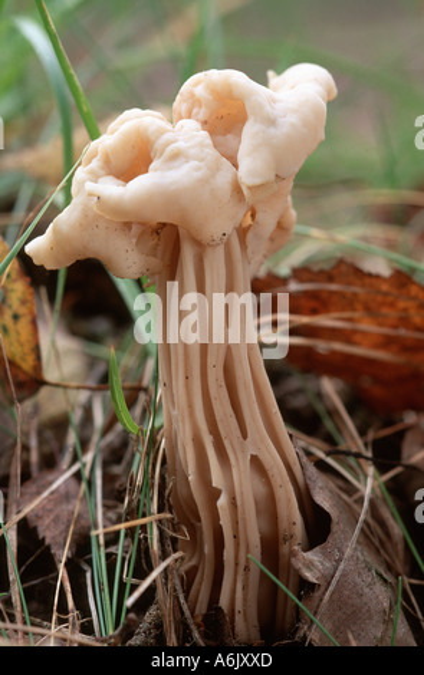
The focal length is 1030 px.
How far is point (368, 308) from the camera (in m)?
0.206
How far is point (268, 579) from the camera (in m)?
0.154
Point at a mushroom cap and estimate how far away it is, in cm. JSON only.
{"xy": [193, 173], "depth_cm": 13.6}
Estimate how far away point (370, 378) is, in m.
0.215
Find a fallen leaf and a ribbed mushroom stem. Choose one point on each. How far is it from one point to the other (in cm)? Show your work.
Fallen leaf: pixel (357, 575), depth: about 15.4 cm
Ribbed mushroom stem: pixel (229, 453), depth: about 15.0 cm
Difference across the image: about 2.7 cm
Depth difference = 15.4 - 15.0 = 0.4 cm
Total distance = sqrt(difference across the image^2 + depth difference^2) = sqrt(2.7^2 + 0.4^2) = 2.7 cm
